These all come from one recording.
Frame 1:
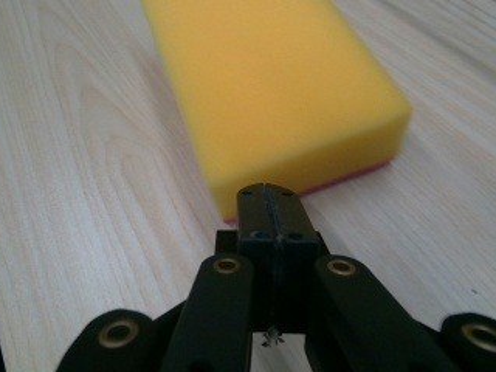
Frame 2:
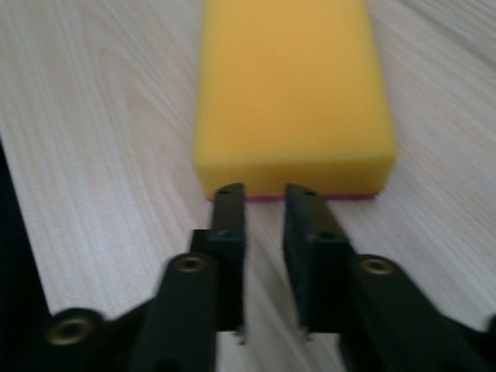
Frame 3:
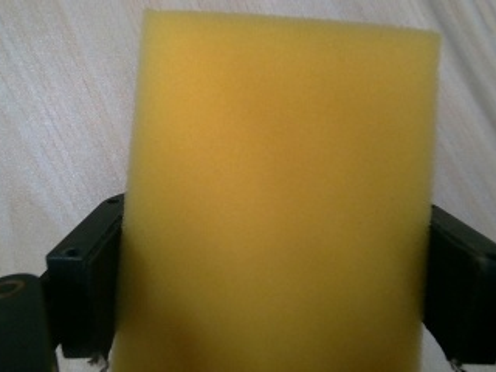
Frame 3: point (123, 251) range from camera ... 7.5 cm
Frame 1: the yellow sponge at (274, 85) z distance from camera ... 11.9 cm
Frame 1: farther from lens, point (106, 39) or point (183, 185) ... point (106, 39)
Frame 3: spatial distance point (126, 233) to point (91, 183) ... 3.9 cm
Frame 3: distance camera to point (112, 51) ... 10.8 cm
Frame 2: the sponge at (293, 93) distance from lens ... 12.5 cm
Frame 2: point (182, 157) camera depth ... 15.3 cm
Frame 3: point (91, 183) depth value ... 10.5 cm
